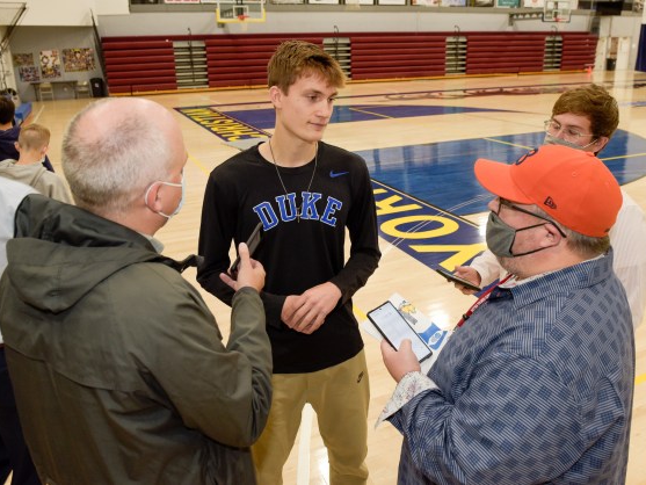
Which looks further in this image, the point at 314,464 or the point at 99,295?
the point at 314,464

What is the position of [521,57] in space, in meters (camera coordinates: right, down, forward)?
(9.60, -8.95, 25.71)

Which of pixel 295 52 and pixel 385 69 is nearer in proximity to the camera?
pixel 295 52

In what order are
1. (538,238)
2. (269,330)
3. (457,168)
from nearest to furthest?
(538,238), (269,330), (457,168)

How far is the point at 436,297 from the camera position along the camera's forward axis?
5.07 meters

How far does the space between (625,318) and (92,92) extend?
70.8 ft

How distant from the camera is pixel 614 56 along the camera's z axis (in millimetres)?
28290

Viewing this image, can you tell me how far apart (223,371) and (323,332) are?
114 centimetres

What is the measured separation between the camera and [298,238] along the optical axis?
243 centimetres

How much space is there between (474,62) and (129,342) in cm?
2650

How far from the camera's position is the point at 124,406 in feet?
4.31

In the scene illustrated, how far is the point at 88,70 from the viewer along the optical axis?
66.1 ft

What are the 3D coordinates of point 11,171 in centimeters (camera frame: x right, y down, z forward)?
(-245, -56, 428)

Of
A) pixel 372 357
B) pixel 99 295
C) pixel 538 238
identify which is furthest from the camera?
pixel 372 357

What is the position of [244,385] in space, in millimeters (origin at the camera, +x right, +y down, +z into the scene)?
(-208, 379, 1425)

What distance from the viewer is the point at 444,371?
158 cm

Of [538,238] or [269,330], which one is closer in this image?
[538,238]

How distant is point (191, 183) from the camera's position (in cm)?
870

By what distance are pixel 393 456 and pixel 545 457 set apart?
2.08 meters

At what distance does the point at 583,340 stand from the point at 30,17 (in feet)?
67.9

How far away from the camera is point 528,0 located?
2580 cm

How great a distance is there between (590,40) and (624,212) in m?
29.6

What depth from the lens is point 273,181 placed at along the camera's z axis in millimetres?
2411
